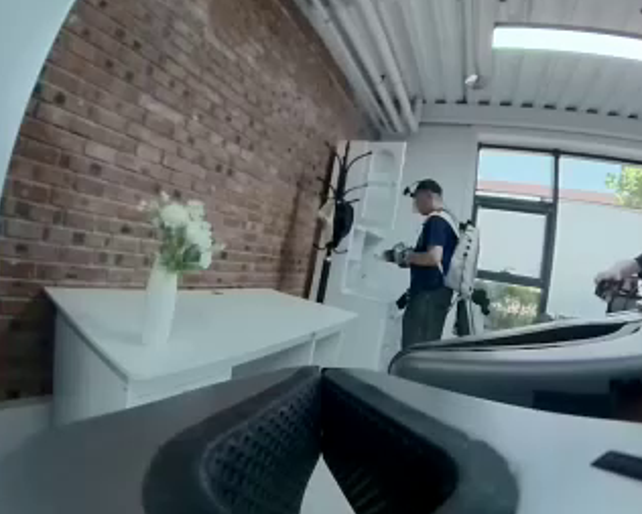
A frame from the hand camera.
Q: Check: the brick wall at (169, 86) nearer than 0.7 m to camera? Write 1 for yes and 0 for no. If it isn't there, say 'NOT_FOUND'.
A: 0
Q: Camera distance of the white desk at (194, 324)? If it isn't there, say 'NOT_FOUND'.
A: 0.885 m
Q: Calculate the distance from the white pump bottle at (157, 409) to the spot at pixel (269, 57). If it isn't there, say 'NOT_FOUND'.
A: NOT_FOUND
